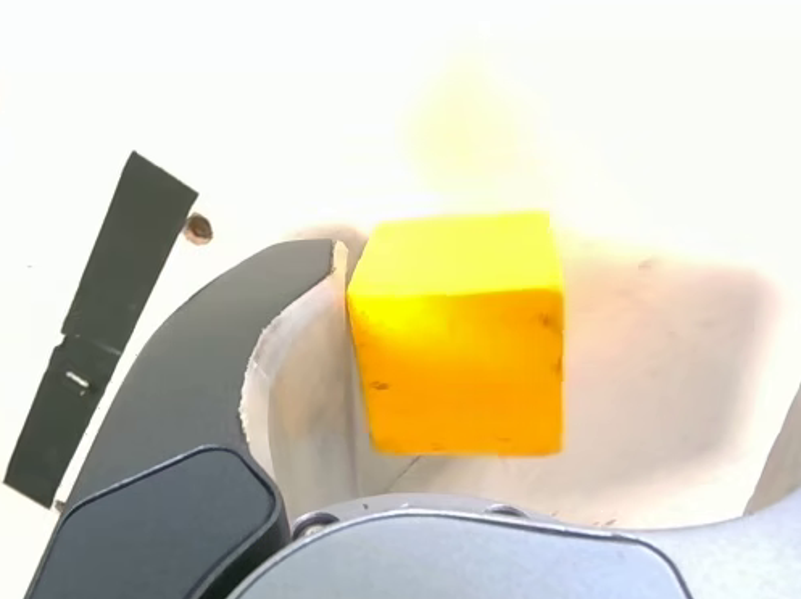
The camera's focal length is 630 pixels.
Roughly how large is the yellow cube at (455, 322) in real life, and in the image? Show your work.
Real size ~ 5.3 cm
Edges: (455, 218), (455, 453)
Size in the image = 453 - 218 = 235 px
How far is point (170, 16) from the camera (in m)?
0.143
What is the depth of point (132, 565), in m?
0.063
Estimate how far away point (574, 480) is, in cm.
18.1
